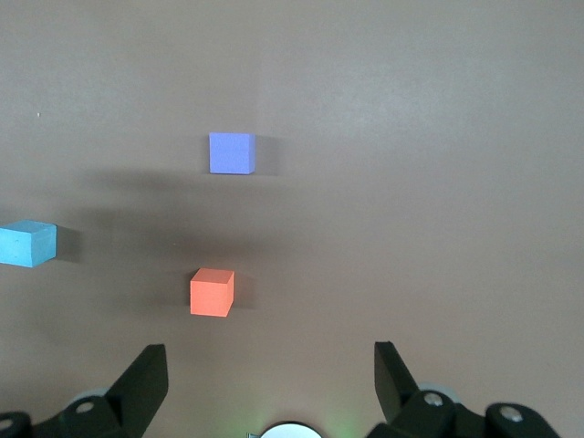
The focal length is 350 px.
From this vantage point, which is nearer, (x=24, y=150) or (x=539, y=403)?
(x=24, y=150)

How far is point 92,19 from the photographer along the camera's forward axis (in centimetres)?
54.6

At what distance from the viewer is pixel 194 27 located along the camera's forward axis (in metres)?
0.542

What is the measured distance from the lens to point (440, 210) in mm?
590

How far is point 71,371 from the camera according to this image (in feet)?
2.301

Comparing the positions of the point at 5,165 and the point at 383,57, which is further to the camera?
the point at 5,165

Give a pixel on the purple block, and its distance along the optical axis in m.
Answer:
[230,153], 0.528 m

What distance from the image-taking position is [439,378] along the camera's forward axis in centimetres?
66.5

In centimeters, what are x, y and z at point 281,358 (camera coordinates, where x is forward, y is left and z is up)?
(67.2, 2.4, -26.3)

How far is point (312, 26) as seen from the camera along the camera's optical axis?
533mm

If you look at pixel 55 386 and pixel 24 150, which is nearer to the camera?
pixel 24 150

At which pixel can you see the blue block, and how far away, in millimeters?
(26, 243), 571 millimeters

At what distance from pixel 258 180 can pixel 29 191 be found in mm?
410

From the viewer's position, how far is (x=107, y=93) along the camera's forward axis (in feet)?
1.877

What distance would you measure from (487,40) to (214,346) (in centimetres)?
69.2

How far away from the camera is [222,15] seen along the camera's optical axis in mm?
536

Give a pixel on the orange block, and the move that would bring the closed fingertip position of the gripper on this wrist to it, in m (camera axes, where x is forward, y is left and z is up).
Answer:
(213, 292), offset (0.420, 0.124, -0.059)

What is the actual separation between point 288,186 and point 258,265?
15.3 centimetres

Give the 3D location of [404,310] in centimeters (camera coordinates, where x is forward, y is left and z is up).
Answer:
(63.6, -19.9, -16.3)

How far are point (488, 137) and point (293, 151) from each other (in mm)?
312
